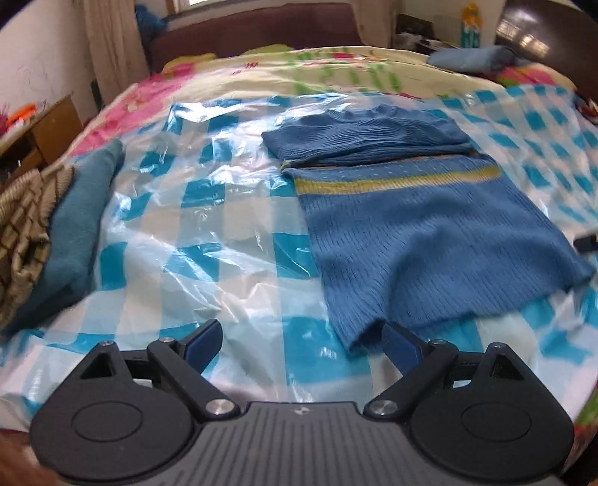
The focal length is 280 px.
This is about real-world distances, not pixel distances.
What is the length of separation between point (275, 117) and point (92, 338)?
0.471 metres

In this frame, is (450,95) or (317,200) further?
(450,95)

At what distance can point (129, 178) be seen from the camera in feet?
1.174

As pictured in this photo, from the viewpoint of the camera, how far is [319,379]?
0.166 m

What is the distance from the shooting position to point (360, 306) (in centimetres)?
20.1

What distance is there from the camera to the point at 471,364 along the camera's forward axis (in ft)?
0.262

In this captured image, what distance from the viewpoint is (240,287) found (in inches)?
9.21

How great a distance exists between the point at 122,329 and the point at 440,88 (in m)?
0.795

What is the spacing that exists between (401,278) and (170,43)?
2.298 m

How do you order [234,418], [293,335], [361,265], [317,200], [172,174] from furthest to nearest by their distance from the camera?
[172,174] > [317,200] > [361,265] > [293,335] > [234,418]

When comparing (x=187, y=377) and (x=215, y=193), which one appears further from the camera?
(x=215, y=193)

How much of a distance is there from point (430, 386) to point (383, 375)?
10.6cm

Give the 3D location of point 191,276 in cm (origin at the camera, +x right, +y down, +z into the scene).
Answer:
(-9.6, 1.5, 23.0)

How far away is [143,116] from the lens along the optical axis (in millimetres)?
611

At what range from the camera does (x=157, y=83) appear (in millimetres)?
866

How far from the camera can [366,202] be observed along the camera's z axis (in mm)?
300

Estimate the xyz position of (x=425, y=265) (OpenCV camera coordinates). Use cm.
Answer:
(11.1, 0.5, 23.2)
